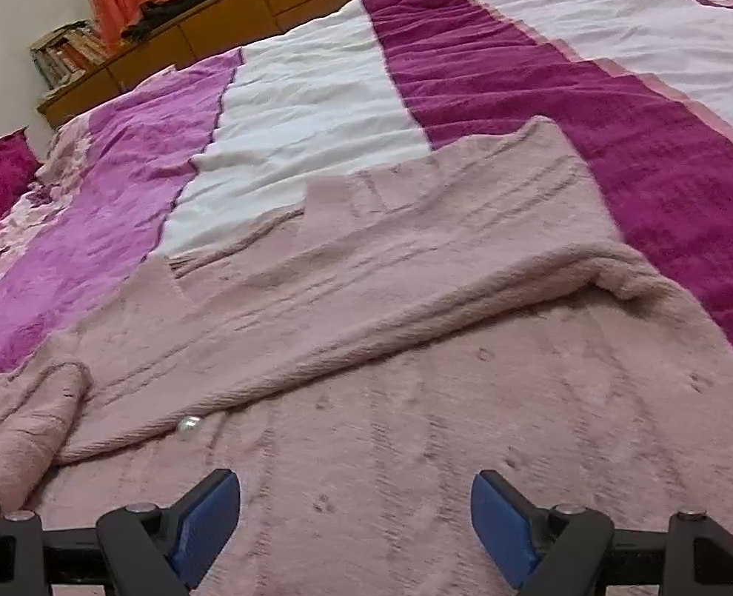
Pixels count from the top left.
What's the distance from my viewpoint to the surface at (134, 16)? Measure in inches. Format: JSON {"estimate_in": 86.3}
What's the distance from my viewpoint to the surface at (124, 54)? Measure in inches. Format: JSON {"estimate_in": 85.5}
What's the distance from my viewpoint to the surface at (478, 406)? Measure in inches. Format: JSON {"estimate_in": 7.8}
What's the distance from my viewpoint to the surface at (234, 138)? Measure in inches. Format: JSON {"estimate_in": 29.7}
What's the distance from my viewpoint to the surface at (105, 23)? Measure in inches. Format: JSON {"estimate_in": 87.4}
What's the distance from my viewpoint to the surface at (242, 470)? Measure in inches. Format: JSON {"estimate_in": 8.5}
